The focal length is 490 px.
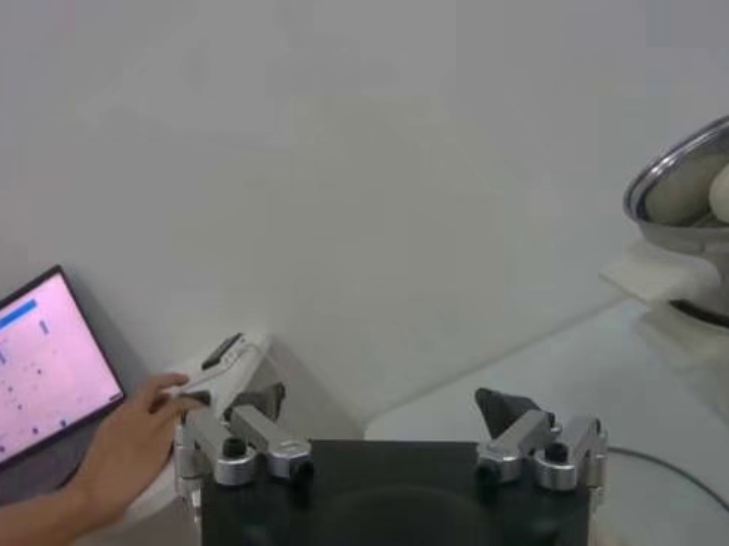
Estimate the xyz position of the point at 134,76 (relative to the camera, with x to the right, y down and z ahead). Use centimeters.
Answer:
(-32.1, -27.3, 67.9)

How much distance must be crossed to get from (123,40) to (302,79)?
0.838 feet

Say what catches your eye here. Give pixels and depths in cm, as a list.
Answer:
- lit laptop [14, 371]: 79.3 cm

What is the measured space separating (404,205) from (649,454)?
1.331 feet

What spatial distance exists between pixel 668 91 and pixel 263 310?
24.23 inches

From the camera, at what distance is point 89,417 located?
77.3cm

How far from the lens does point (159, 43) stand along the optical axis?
26.14 inches

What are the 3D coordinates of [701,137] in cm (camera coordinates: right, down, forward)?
(30.7, -12.4, 44.7)

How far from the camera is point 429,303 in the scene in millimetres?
709

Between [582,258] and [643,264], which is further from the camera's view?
[582,258]

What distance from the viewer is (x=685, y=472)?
39.6 centimetres

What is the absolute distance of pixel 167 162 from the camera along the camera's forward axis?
2.313ft

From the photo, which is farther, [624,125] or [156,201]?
[156,201]

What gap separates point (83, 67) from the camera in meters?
0.685

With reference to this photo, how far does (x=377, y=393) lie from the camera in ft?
2.476

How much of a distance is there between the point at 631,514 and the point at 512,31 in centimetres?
53.7

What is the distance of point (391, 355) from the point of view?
0.737 metres

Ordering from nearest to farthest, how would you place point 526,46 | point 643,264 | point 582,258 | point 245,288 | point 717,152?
point 643,264, point 717,152, point 526,46, point 582,258, point 245,288
